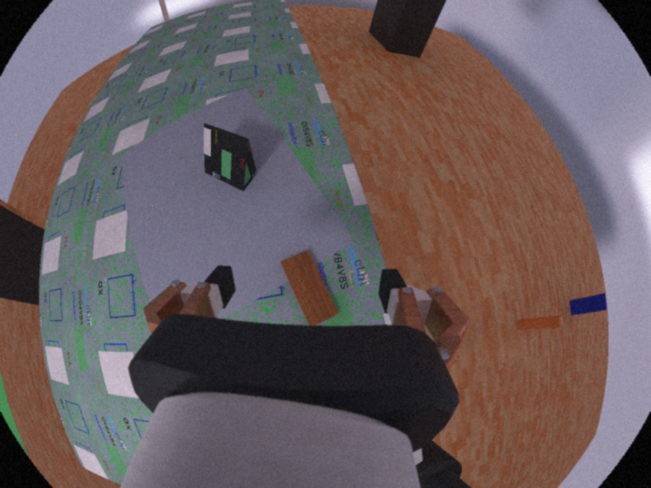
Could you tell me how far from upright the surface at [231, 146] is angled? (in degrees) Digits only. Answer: 25
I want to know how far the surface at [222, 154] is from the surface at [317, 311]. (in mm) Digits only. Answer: 196
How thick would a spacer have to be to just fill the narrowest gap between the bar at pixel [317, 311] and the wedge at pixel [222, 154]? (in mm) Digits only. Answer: 95
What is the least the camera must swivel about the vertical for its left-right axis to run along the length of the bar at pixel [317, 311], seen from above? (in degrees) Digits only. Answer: 65
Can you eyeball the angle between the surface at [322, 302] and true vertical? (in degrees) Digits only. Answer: 90
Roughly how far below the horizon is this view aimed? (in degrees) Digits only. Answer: 72
